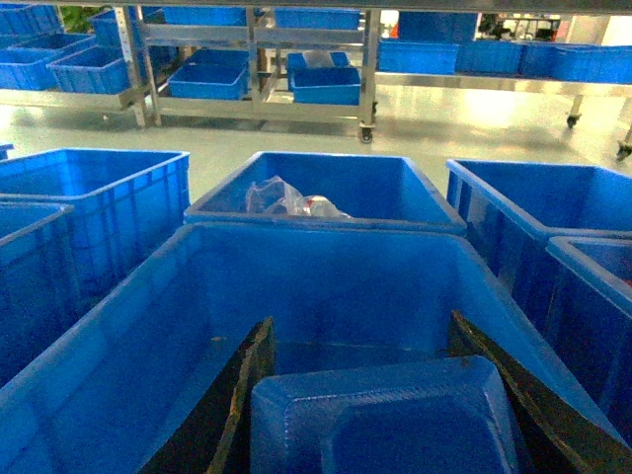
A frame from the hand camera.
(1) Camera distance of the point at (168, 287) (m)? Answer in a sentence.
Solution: The z-distance from the camera to the point at (168, 287) is 0.388 m.
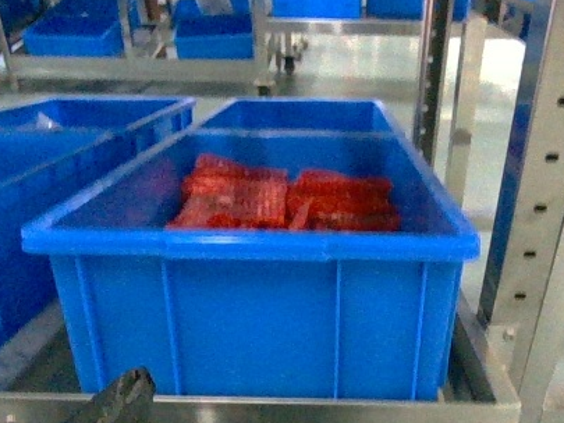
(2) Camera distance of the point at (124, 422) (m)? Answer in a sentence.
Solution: The z-distance from the camera to the point at (124, 422) is 0.086 m.
